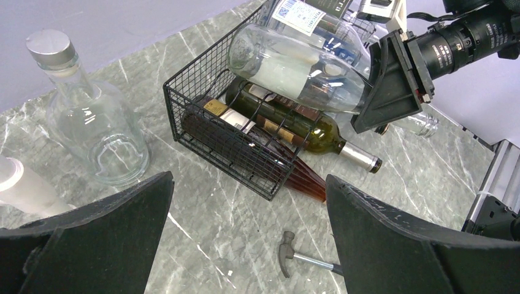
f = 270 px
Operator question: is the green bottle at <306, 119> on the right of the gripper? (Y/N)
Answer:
Y.
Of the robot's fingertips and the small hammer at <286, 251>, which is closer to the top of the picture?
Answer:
The robot's fingertips.
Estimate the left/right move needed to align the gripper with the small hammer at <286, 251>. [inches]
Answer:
1.8 in to the right.
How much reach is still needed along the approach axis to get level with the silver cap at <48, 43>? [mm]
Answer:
Around 133 mm.
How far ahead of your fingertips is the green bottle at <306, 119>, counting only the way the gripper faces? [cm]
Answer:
Around 23.9 cm.
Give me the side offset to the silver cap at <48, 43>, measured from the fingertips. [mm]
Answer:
179 mm to the left.
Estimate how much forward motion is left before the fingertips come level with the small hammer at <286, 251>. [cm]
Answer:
Around 5.0 cm.
